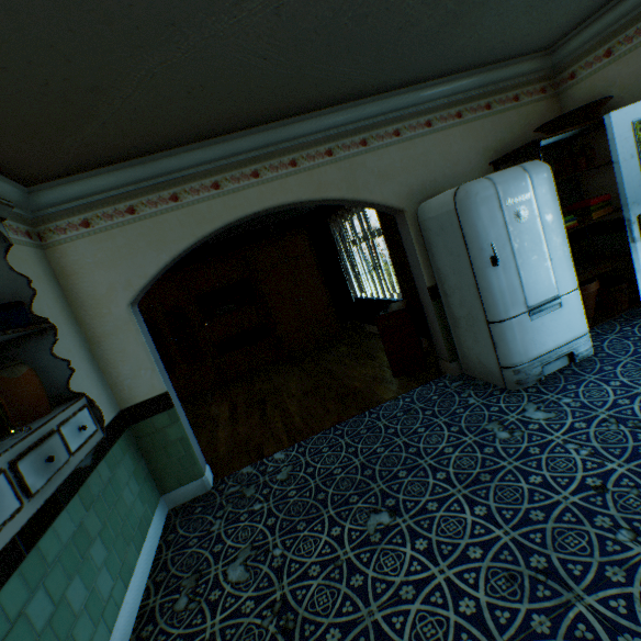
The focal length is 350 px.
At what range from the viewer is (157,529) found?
3.16 meters

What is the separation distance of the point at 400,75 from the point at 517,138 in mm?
1813

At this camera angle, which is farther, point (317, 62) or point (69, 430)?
point (317, 62)

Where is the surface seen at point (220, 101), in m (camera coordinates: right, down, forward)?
(-0.76, -1.67, 2.67)

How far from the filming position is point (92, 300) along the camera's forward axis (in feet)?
10.6

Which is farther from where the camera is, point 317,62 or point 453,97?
point 453,97

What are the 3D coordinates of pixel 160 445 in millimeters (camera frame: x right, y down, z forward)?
(-1574, 1229, 3486)

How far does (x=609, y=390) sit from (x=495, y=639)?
231 centimetres

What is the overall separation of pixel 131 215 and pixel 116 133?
2.66 ft

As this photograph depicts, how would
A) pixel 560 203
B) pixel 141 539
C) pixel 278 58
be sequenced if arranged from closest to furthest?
pixel 278 58 < pixel 141 539 < pixel 560 203

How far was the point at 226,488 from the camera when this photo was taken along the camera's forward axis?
3545 millimetres

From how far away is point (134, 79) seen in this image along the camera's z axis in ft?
6.90

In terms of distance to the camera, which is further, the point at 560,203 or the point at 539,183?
the point at 560,203

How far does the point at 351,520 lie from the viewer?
2544 mm

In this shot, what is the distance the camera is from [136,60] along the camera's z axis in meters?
1.96

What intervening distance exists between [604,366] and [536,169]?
6.44ft

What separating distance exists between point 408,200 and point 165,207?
8.31ft

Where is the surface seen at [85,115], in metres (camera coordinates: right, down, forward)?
(-1.53, -1.33, 2.28)

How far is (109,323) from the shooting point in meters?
3.29

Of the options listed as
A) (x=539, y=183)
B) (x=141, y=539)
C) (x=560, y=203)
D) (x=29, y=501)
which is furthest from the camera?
(x=560, y=203)

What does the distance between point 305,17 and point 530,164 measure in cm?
243

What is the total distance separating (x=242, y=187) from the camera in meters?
3.47

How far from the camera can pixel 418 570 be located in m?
2.00
